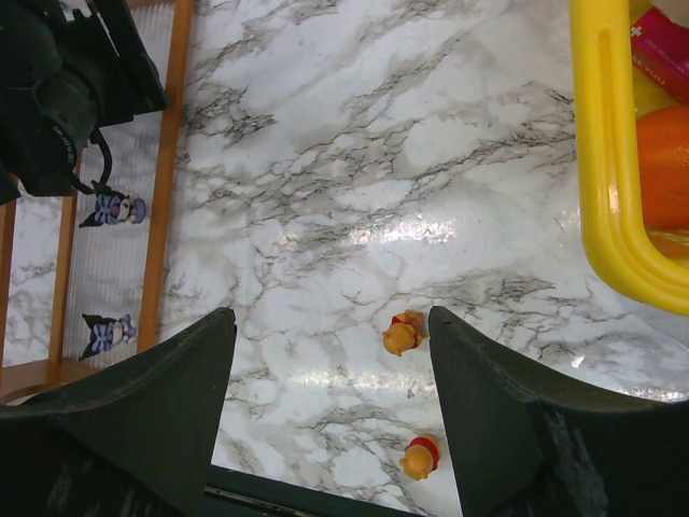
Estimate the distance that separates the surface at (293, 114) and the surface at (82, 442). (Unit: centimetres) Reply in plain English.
Measured in 3D, the distance from the surface at (293, 114) to the surface at (82, 442) is 41.0cm.
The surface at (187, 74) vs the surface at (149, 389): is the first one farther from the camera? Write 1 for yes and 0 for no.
1
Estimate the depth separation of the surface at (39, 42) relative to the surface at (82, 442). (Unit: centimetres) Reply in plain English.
The distance from the camera to the surface at (39, 42) exceeds that to the surface at (82, 442) by 17.4cm.
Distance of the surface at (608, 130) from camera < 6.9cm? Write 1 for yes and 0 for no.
0
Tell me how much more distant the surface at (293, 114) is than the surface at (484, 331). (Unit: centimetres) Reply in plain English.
Subtracting the depth of the surface at (484, 331) from that of the surface at (293, 114) gives 7.8cm.
